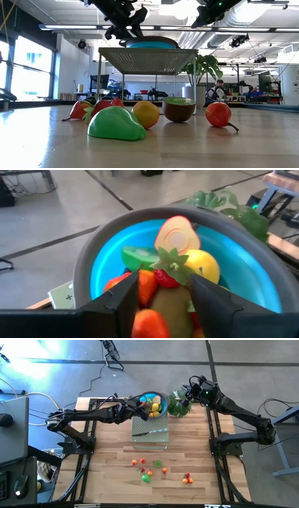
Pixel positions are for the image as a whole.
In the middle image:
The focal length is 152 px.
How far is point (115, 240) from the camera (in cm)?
18.0
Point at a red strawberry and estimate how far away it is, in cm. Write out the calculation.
Position in the image: (163, 277)
Opposite edges: (153, 271), (172, 287)
Size in the image = √((172 − 153)² + (287 − 271)²) = 25 px
Real size ≈ 2.5 cm
Distance = focal length × real size / size in the image = 152 × 2.5 / 25 = 15.2 cm
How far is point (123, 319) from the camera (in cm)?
6.8
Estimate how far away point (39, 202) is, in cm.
218.8
